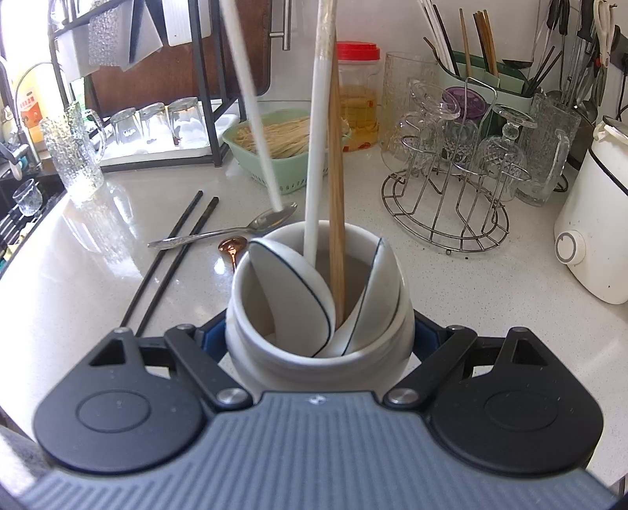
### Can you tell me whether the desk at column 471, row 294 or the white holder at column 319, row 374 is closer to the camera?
The white holder, I think.

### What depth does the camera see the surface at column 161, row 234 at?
I'd estimate 30.4 cm.

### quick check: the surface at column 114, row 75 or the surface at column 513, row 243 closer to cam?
The nearer one is the surface at column 513, row 243.

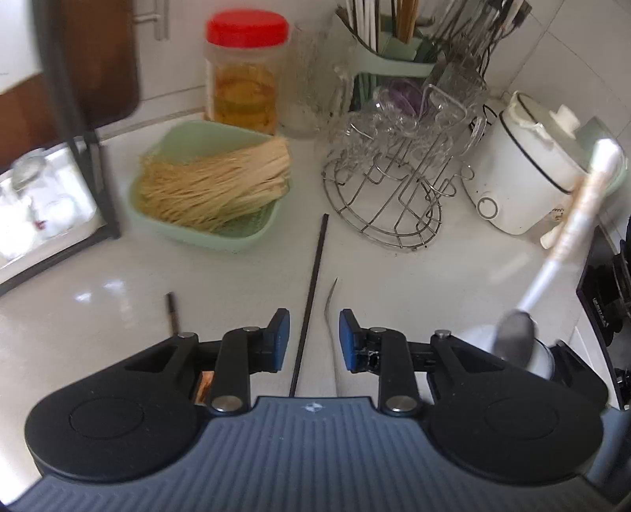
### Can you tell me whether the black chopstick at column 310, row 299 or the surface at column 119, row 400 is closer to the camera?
The surface at column 119, row 400, I think.

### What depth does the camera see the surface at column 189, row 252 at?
I'd estimate 27.3 cm.

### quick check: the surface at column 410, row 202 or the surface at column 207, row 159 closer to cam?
The nearer one is the surface at column 207, row 159.

